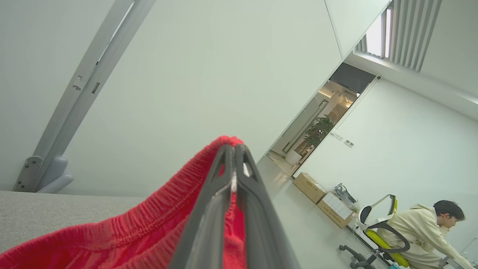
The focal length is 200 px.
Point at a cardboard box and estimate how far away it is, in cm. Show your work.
Location: (304, 182)
Edges: (298, 176), (321, 198)
Size in pixels = √((321 - 298)² + (198 - 176)²) = 32 px
Real size ≈ 48.0 cm
Distance = focal length × real size / size in pixels = 200 × 48.0 / 32 = 300.0 cm
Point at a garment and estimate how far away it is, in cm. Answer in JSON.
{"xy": [413, 222], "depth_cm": 181.7}
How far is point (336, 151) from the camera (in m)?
3.306
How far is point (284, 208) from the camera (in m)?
2.388
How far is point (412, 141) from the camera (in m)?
2.793
